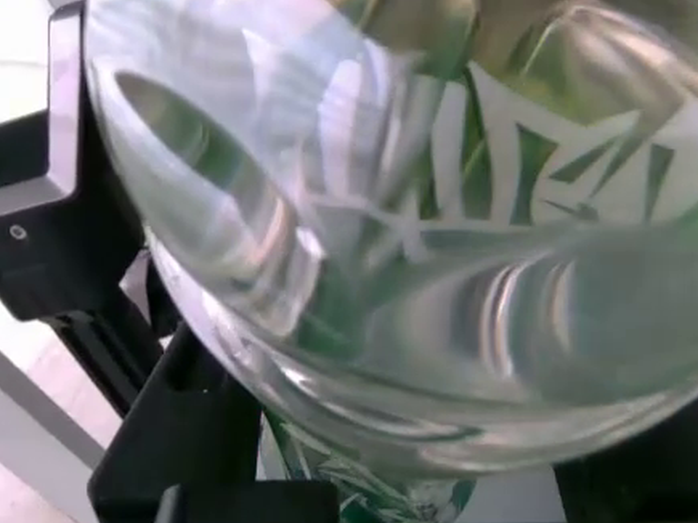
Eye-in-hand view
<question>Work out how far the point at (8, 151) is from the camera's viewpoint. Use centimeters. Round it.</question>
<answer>25 centimeters</answer>
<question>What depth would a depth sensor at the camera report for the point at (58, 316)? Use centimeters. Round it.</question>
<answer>29 centimeters</answer>
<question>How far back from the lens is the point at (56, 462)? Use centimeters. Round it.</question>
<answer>186 centimeters</answer>
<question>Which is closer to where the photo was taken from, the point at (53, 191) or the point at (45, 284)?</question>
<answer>the point at (53, 191)</answer>
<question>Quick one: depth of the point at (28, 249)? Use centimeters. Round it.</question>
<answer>26 centimeters</answer>
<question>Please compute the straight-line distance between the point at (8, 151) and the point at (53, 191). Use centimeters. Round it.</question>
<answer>4 centimeters</answer>
